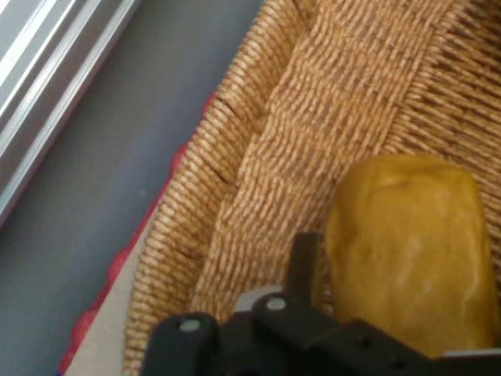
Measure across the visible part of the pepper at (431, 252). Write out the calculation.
Real span ≈ 5.4 cm
Endpoints: (330, 267), (489, 244)
Apparent span = √((489 − 330)² + (267 − 244)²) = 161 px
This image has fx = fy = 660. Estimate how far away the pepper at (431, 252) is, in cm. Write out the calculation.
Depth = focal length × real span / apparent span = 660 × 5.4 / 161 = 22.1 cm
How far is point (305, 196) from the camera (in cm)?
26.3
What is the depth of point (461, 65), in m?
0.28
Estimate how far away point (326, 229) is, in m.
0.24
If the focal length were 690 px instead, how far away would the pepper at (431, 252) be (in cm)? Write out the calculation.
Depth = focal length × real span / apparent span = 690 × 5.4 / 161 = 23.1 cm
